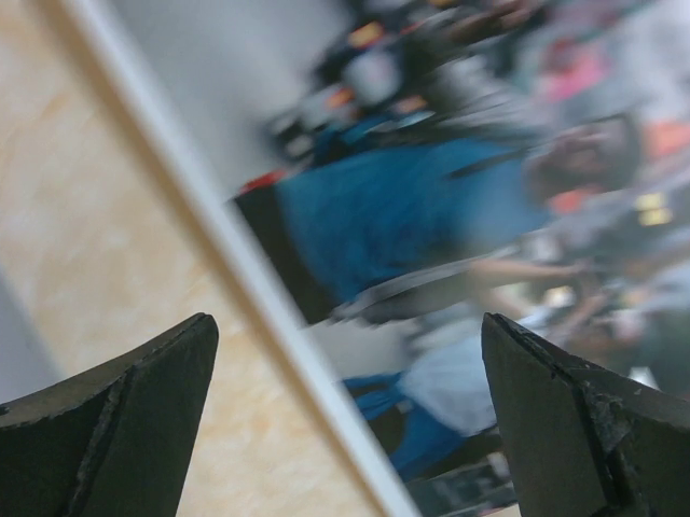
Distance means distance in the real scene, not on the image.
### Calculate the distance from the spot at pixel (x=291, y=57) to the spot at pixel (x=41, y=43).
Around 147 mm.

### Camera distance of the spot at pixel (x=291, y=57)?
Around 247 mm.

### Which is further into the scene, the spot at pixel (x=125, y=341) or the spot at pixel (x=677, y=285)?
It's the spot at pixel (x=125, y=341).

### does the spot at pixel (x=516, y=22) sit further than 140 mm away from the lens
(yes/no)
yes

